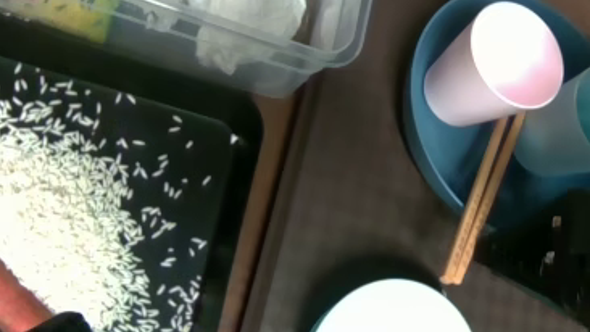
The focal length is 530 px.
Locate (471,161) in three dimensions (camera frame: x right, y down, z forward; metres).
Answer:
(0.142, -0.003, 0.410)

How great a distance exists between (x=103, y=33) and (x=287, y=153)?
0.140 m

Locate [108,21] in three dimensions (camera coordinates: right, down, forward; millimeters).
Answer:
(-107, -84, 310)

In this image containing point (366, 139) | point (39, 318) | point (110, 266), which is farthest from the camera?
point (366, 139)

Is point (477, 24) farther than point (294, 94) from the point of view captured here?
No

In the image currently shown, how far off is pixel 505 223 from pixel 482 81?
13.4cm

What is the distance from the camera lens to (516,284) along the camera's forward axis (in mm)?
293

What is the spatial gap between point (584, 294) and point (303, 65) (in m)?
0.188

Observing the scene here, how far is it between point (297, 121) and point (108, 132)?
0.125 m

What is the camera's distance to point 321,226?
1.203ft

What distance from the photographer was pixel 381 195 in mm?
385

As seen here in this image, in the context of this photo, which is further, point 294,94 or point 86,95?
point 294,94

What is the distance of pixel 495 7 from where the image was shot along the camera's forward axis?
34.1 cm

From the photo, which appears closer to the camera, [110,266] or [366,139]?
[110,266]

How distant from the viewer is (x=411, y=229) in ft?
1.267

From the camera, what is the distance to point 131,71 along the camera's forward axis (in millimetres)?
342

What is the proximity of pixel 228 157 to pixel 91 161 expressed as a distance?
0.084 metres

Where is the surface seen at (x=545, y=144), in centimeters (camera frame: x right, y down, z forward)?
(19.0, -1.6, 38.0)

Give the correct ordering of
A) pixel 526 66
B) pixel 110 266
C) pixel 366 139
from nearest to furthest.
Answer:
1. pixel 110 266
2. pixel 526 66
3. pixel 366 139

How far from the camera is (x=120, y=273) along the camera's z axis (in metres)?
0.324

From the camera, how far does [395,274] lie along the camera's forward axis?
14.77 inches

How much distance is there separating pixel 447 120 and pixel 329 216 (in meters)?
0.122

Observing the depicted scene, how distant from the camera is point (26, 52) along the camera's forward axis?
1.087 ft
